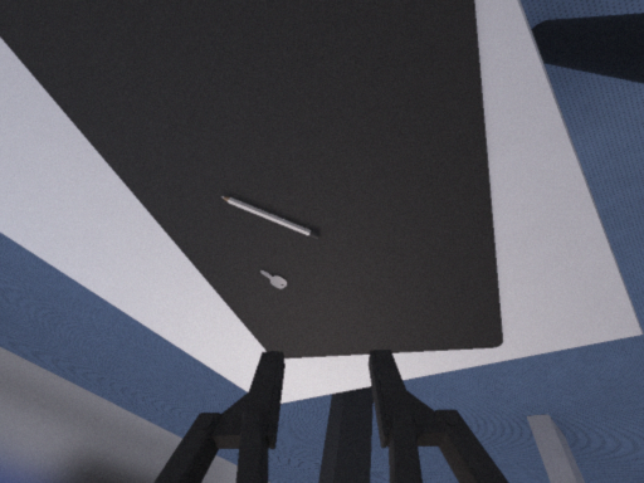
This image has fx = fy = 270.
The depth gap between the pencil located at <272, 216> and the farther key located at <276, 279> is 7.4 centimeters.
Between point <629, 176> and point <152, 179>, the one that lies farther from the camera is point <629, 176>.
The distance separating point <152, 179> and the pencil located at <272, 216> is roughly 16.3 centimeters.
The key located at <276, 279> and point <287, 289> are 2.8 centimeters apart.
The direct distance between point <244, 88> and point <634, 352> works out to 204.5 centimeters.
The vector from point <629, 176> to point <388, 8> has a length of 116.0 centimeters.
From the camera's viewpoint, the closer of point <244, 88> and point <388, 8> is point <388, 8>.
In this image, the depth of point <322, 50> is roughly 23.5 centimeters.
